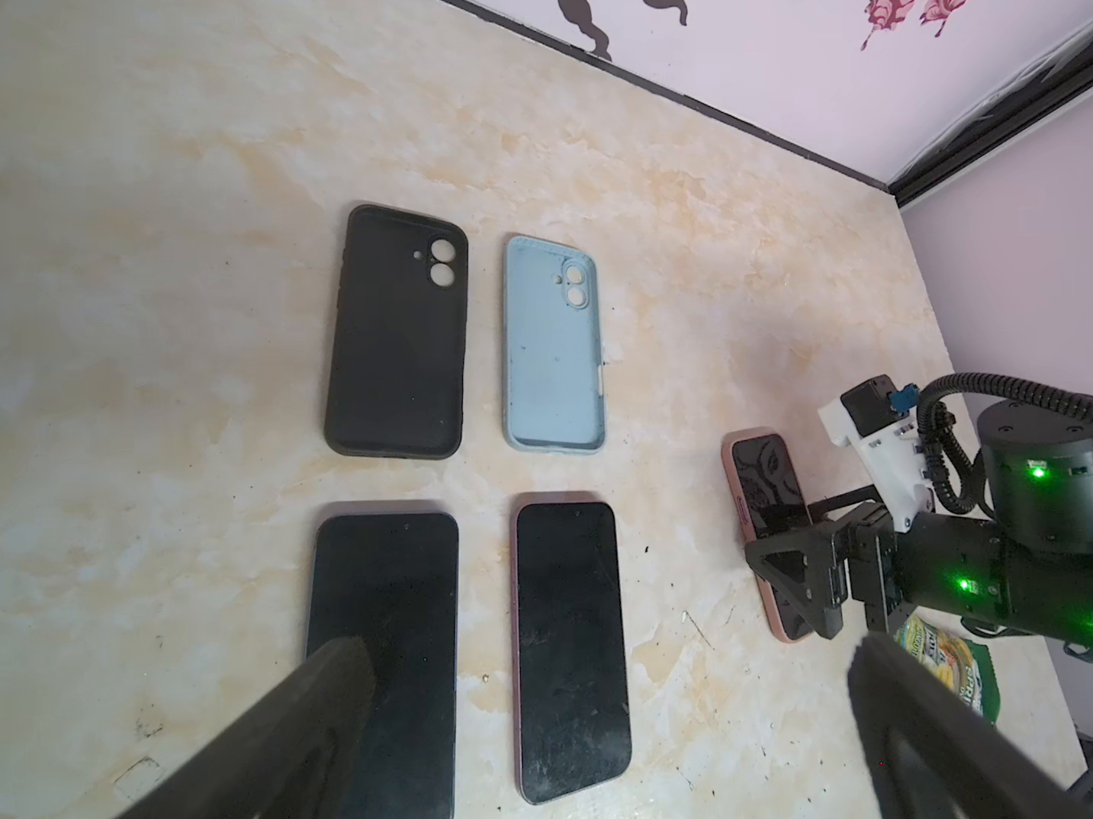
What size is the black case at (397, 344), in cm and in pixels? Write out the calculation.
Physical span ≈ 15.0 cm
Opposite edges: (392, 456), (403, 211)
Span in the image = sqrt((403 - 392)^2 + (456 - 211)^2) = 245 px
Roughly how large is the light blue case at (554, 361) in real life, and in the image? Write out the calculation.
Physical span ≈ 15.2 cm
Opposite edges: (554, 243), (554, 451)
Span in the image = 451 - 243 = 208 px
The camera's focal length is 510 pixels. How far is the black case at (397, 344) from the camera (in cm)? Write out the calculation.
Depth = focal length * physical span / span in the image = 510 * 15.0 / 245 = 31.2 cm
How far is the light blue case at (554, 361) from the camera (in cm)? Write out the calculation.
Depth = focal length * physical span / span in the image = 510 * 15.2 / 208 = 37.3 cm
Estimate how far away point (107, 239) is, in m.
0.255
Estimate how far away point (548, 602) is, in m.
0.304
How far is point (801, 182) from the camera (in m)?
0.641
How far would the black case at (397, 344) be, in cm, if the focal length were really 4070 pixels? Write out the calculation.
Depth = focal length * physical span / span in the image = 4070 * 15.0 / 245 = 249.2 cm
